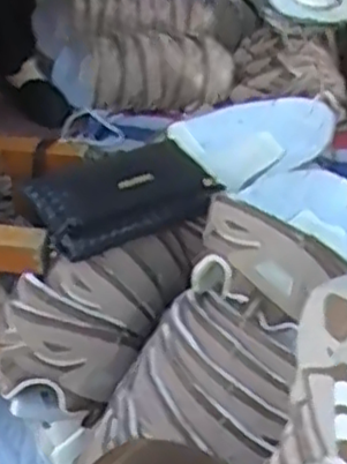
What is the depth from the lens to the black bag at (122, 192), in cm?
86.5
